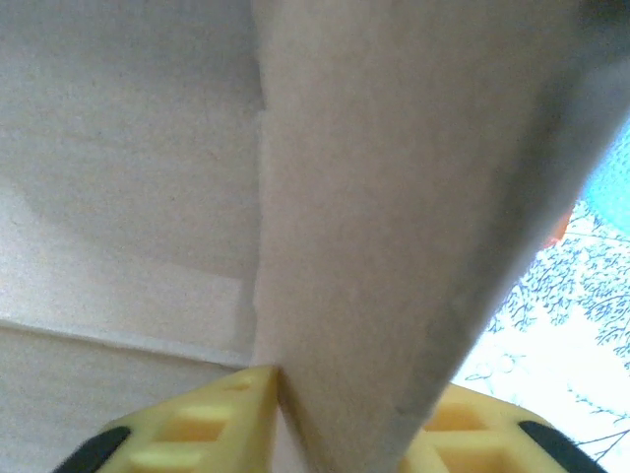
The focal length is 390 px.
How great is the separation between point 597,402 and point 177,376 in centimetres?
16.0

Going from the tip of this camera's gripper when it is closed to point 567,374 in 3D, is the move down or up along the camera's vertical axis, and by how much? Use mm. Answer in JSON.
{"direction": "down", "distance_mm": 18}

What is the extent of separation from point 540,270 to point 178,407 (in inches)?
5.80

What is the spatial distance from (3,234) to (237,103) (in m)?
0.106

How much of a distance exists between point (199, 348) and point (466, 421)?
10.6cm

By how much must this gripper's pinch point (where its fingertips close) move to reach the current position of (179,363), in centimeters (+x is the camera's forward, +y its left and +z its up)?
(5.2, 5.4, -1.3)

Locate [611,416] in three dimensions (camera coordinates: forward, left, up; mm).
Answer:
(145, -112, -69)

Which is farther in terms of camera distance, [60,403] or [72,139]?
[72,139]

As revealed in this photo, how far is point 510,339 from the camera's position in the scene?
15.0 centimetres

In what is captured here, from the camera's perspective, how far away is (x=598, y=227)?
0.163 m

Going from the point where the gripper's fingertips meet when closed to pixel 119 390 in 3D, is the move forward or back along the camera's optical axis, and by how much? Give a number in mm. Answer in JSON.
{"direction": "forward", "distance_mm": 48}

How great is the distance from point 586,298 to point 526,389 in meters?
0.046

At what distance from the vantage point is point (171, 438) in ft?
0.221

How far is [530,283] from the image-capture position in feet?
0.512

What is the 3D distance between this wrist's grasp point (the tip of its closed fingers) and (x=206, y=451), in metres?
0.040

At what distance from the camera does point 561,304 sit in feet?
0.507

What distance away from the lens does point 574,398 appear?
146 millimetres

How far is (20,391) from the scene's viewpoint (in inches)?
5.45

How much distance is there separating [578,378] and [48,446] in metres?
0.198

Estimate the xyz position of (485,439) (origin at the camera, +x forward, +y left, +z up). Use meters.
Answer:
(0.059, -0.026, -0.031)

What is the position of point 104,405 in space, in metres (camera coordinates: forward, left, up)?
(0.139, 0.078, -0.062)

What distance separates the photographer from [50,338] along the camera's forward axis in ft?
0.473

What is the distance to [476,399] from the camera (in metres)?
0.070
